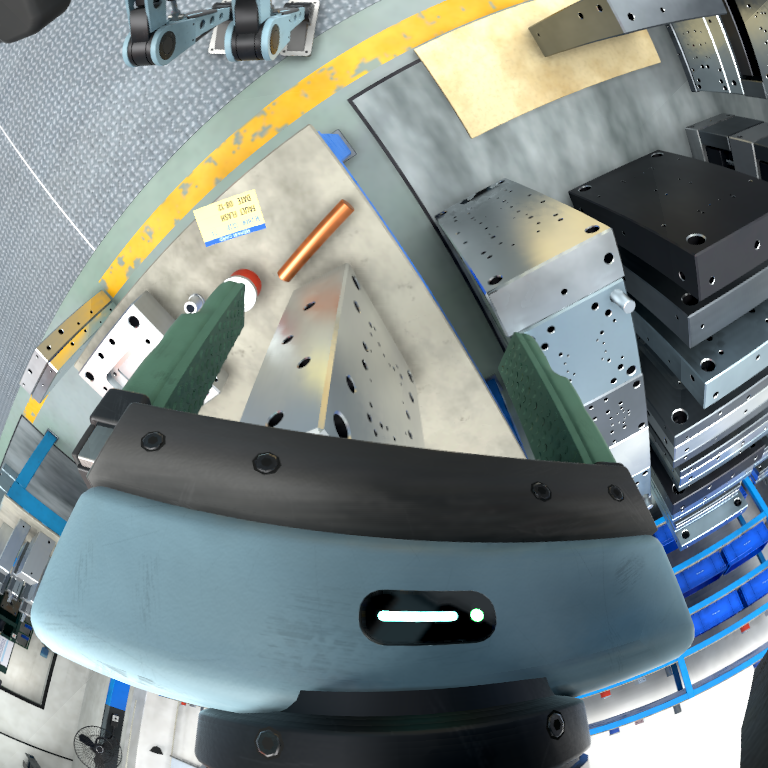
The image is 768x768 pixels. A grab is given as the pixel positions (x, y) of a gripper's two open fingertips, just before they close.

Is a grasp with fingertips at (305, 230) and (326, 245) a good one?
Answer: Yes

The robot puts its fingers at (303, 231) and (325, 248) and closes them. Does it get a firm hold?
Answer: Yes

